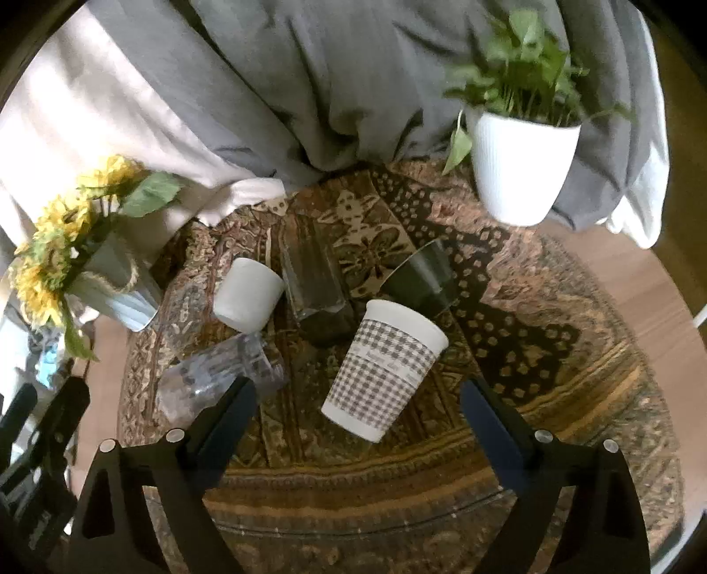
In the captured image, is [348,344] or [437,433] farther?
[348,344]

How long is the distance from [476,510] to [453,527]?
22 mm

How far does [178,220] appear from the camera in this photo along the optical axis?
15.19 inches

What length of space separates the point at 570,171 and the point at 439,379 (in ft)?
1.059

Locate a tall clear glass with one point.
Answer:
[314,284]

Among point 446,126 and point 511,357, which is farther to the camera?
point 446,126

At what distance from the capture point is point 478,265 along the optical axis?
28.1cm

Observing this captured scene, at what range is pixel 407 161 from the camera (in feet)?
1.228

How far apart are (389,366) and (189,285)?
0.370 m

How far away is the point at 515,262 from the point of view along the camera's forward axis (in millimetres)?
270

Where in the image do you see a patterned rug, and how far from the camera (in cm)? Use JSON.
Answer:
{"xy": [552, 335], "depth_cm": 21.3}

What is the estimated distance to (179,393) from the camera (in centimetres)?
19.7

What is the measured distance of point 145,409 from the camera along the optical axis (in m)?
0.269

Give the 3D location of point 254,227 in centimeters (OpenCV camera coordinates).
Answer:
(-17.3, -13.0, 42.9)

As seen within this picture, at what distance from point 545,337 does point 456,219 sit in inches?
7.40

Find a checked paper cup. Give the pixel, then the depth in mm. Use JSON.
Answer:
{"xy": [383, 367], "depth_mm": 182}

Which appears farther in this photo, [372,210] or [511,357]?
[372,210]

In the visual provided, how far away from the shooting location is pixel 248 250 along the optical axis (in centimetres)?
39.5

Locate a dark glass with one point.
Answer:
(422, 275)

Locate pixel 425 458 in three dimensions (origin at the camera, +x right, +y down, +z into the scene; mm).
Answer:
(55, 123, 187)

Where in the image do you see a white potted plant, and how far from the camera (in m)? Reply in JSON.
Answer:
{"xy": [522, 164], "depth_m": 0.218}

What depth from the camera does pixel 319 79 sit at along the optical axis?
251 mm
